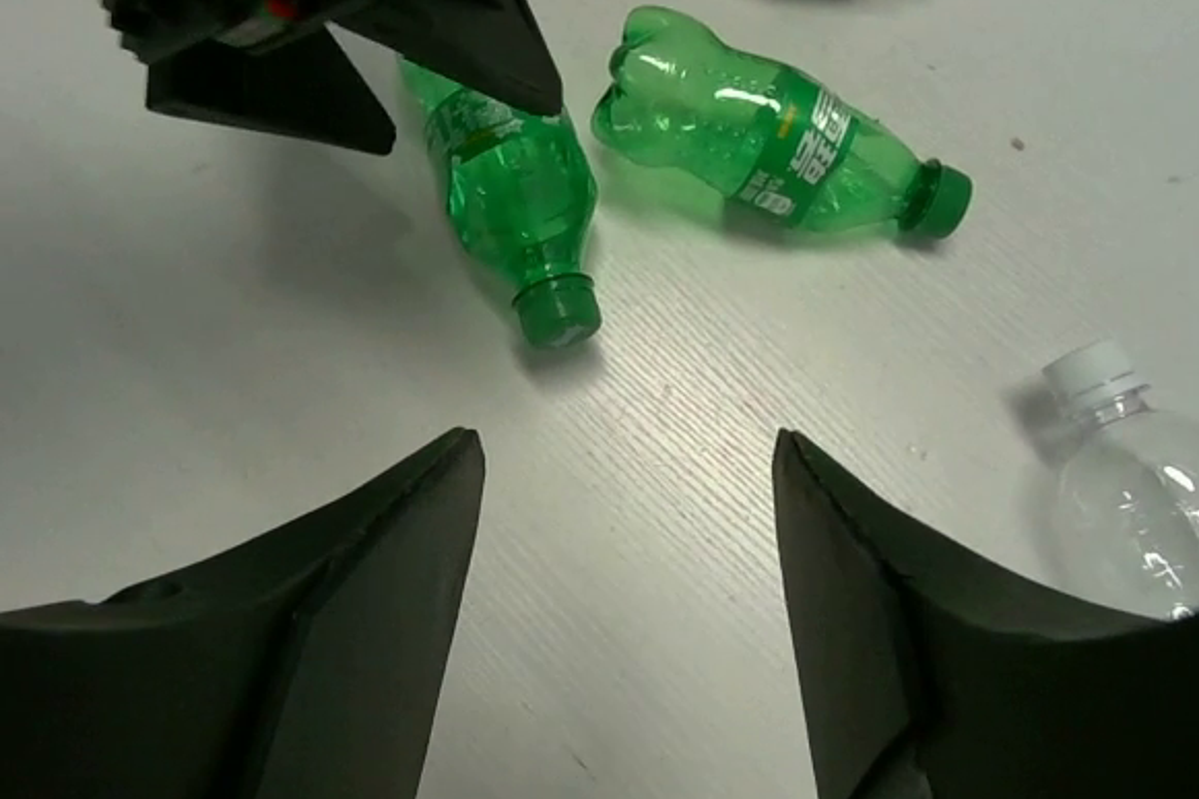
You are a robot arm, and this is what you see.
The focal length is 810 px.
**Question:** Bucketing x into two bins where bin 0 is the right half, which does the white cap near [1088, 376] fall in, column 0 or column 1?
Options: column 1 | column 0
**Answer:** column 0

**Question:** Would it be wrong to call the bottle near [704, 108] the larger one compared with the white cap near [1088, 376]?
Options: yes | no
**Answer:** no

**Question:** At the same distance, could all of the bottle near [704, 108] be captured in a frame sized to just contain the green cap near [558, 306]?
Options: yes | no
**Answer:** no

